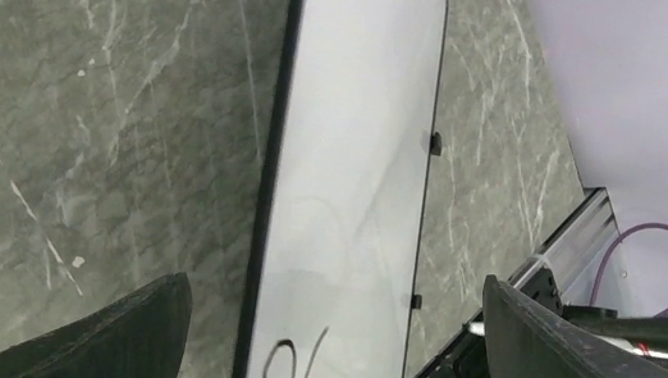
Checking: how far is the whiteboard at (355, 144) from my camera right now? 31.7 centimeters
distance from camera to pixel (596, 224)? 75.9 centimeters
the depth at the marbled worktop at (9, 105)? 34.3 centimeters
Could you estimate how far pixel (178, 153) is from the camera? 40.4 centimeters
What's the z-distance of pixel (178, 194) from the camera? 40.2 centimeters
